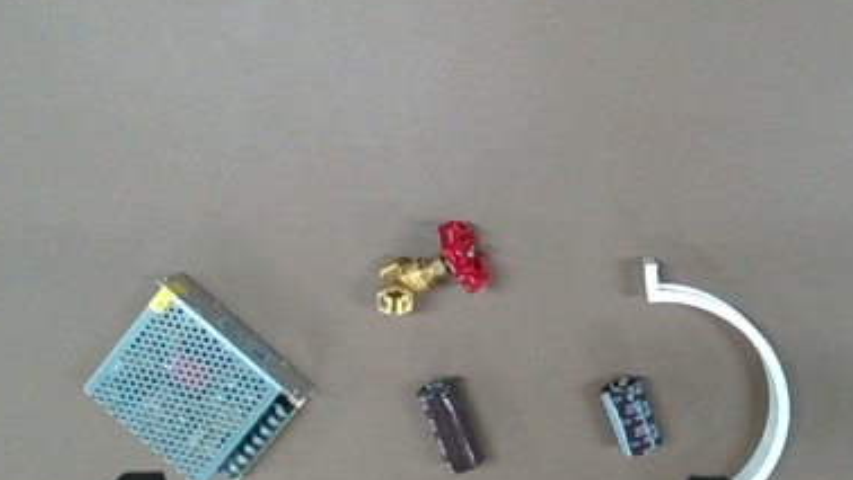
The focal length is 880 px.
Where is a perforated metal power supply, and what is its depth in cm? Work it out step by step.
Position in the image: (195, 386)
Edges: (132, 330), (265, 445)
Size in the image = √((265 − 132)² + (445 − 330)²) = 176 px
Real size ≈ 12.3 cm
Distance from the camera = focal length × real size / size in the image = 880 × 12.3 / 176 = 61.5 cm
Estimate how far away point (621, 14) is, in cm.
59.4
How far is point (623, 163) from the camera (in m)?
0.601
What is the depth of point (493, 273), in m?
0.616
